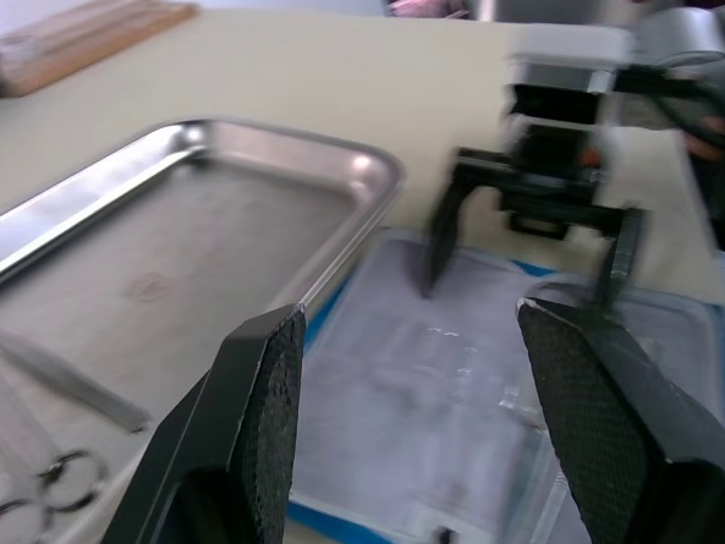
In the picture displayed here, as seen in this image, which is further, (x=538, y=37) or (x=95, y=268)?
(x=95, y=268)

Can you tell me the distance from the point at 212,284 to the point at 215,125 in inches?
5.75

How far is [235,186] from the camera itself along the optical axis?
1.151ft

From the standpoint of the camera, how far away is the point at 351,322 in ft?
0.773

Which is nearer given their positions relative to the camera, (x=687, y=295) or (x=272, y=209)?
(x=687, y=295)

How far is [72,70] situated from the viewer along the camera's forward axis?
0.570 meters

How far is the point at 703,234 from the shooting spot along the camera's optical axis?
0.275m

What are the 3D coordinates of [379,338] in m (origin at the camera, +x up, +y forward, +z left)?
(-0.031, 0.227, -0.008)

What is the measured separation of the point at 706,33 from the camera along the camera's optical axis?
0.813ft

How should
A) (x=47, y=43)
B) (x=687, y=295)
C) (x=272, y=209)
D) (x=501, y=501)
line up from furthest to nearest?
(x=47, y=43), (x=272, y=209), (x=687, y=295), (x=501, y=501)

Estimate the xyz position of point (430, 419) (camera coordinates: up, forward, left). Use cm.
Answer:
(-5.9, 19.3, -2.7)

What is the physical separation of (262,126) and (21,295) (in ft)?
0.604

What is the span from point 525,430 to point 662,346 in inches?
3.14

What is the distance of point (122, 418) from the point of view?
0.705ft

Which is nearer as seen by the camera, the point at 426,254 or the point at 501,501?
the point at 501,501

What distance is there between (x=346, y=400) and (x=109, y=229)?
0.219 m

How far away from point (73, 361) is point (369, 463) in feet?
0.527

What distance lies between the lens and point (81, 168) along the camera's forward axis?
316 millimetres

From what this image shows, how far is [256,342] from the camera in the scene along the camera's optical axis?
7.4 cm

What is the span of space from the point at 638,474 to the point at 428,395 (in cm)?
14.6

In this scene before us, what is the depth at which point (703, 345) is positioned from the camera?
210mm

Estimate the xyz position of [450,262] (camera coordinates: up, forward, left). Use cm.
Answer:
(0.5, 26.3, -4.8)

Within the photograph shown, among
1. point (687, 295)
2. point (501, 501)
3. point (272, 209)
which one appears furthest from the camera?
point (272, 209)
